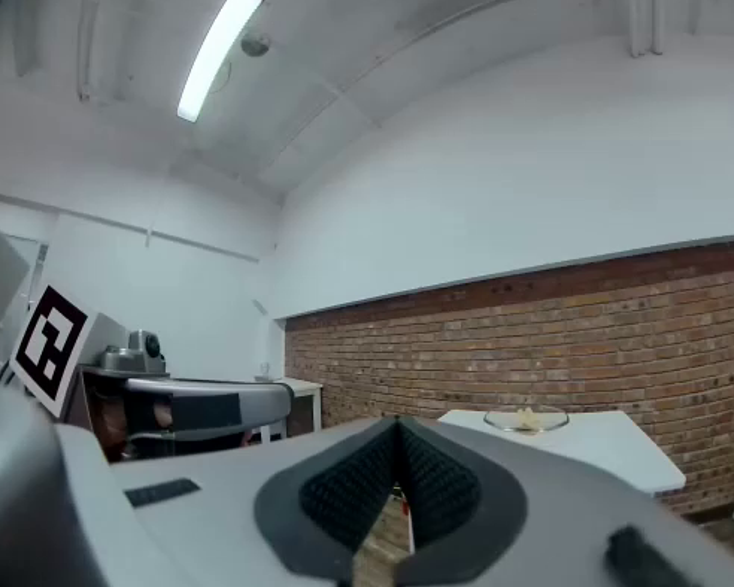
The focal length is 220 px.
Is it point column 604, row 322 or point column 229, row 277 that's closer to the camera? Answer: Point column 604, row 322.
depth from camera for point column 361, row 312
Answer in mm. Answer: 1806 mm.
Q: distance between point column 604, row 322 and point column 516, row 197 (mm)? Answer: 767 mm.
Point column 578, row 289 — depth (mm)? Answer: 814 mm.
Along the viewing direction, how far away is point column 516, row 197 (mm)? Answer: 979 mm.
How far from the camera would you say point column 224, row 267 is (mm)? Answer: 2416 mm.
Depth to point column 516, row 146, please. Answer in mm. Answer: 1005 mm.
